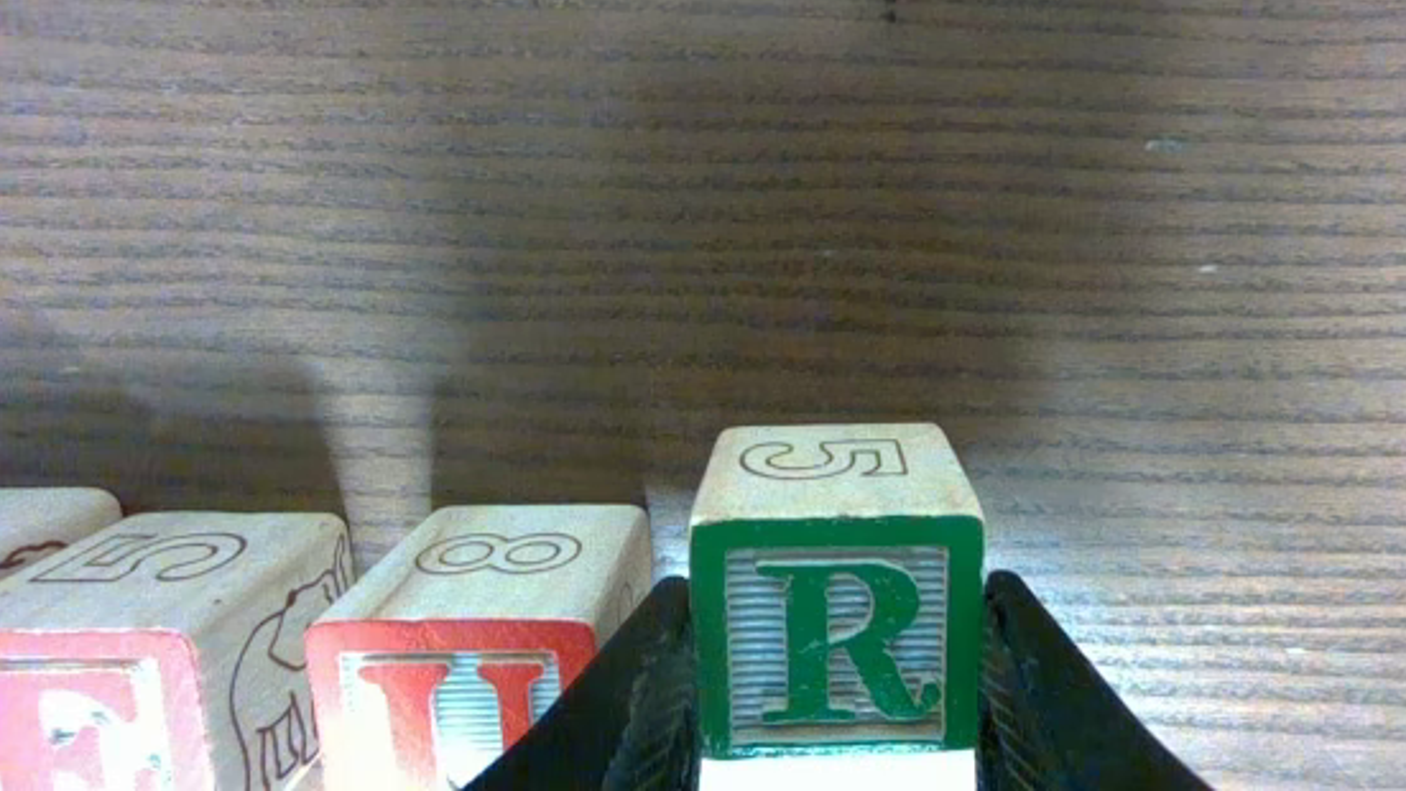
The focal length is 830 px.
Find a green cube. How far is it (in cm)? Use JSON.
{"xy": [840, 519], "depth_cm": 8.1}
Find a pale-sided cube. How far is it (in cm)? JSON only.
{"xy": [470, 623], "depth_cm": 8.6}
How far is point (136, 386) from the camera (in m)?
0.110
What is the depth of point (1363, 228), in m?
0.108
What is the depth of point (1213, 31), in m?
0.103
